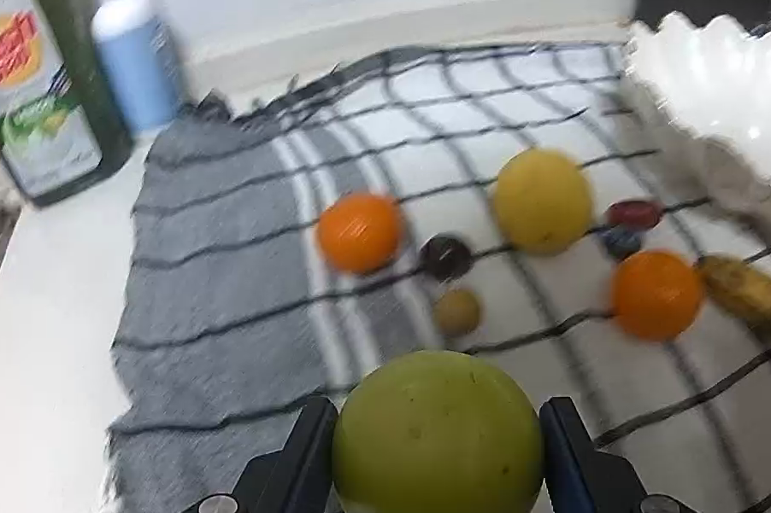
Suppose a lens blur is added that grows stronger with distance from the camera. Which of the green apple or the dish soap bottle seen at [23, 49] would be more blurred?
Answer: The dish soap bottle
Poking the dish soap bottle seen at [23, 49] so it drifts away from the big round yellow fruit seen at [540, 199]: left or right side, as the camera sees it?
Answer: Right
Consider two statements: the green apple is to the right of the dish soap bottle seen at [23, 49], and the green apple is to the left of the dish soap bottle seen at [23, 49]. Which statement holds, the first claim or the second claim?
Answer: The first claim
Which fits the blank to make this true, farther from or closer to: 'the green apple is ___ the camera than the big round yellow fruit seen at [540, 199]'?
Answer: Closer to
